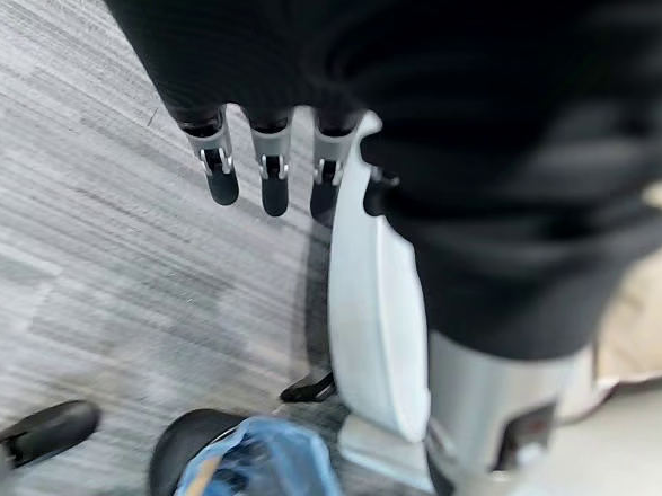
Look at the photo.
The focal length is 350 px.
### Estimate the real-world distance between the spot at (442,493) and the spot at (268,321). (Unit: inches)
My estimate is 22.0 in.

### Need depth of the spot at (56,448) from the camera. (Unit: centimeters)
Maybe 45.4 cm.

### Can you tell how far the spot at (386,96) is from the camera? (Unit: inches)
Somewhere near 2.5 in.

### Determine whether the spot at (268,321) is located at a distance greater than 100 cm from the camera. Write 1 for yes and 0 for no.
0

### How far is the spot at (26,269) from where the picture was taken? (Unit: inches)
Roughly 19.4 in from the viewpoint.

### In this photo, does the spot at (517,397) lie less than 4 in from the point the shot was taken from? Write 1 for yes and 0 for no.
1

